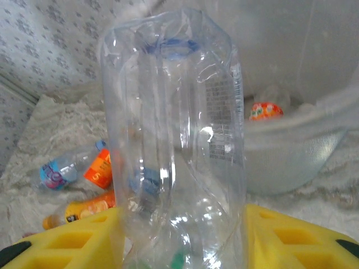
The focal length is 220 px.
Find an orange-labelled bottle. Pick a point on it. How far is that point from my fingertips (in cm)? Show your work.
Where the fingertips would meet: at (182, 217), depth ~ 9.3 cm
Orange-labelled bottle: at (266, 110), depth ~ 39.5 cm
Ahead = object depth - fingertip depth = 39.5 - 9.3 = 30.2 cm
Right of the fingertips ~ 15.5 cm
Down from the fingertips ~ -8.0 cm
Distance = sqrt(ahead**2 + right**2 + down**2) = sqrt(30.2**2 + 15.5**2 + (-8.0)**2) = 34.9 cm
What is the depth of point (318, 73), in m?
0.335
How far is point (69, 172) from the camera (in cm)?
51.8
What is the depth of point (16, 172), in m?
0.668
